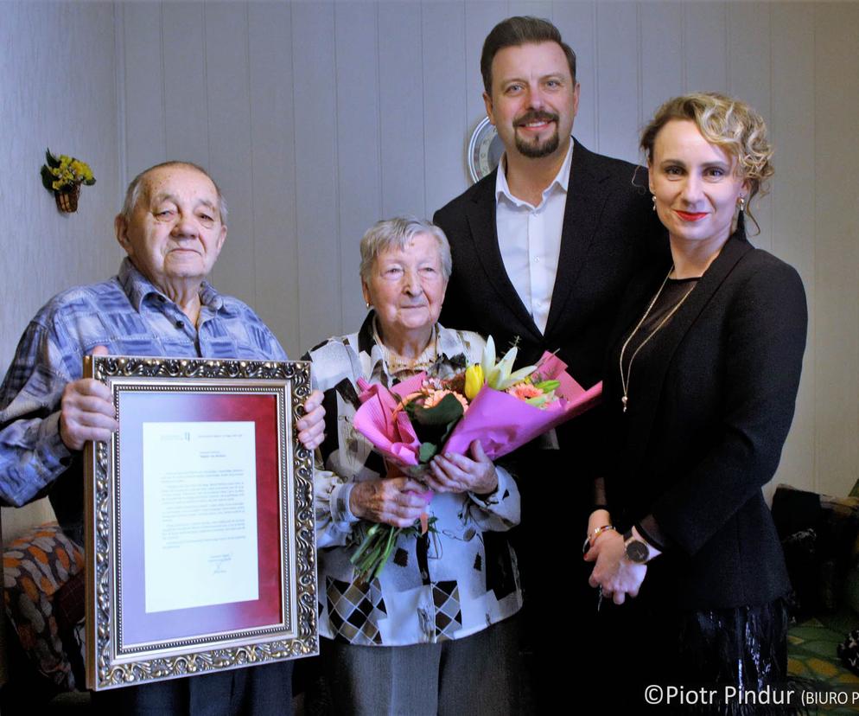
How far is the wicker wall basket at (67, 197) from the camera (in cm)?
332.6
